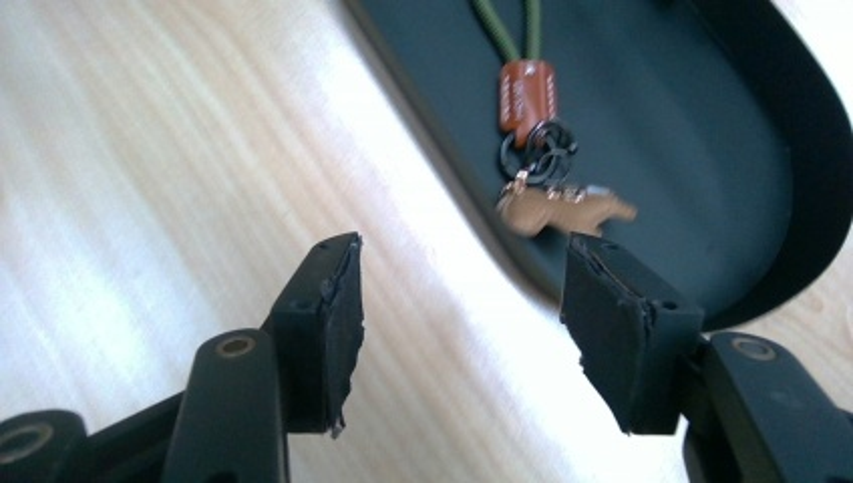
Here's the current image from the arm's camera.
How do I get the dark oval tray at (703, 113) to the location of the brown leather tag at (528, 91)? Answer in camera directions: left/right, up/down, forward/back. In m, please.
0.087 m to the left, then 0.008 m up, then 0.006 m back.
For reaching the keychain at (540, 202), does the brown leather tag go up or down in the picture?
Down.
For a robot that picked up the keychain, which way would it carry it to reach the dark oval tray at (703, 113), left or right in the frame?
Right.
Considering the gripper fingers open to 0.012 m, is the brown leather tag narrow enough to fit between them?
No.
